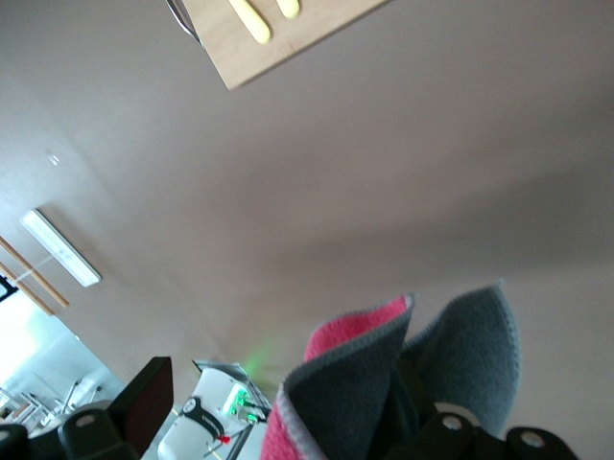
Input: For alignment with the cloth located at column 463, row 356, what lateral step should the arm take in mm?
Output: Right 89 mm
Input: Ignoring left-right and up-down, how far ahead of the fingers along the gripper's pointing direction is the board located at column 289, row 33 in mm?
Output: 295 mm
Input: What's the remaining forward stroke to the cloth located at column 463, row 356 in mm?
Output: 21 mm
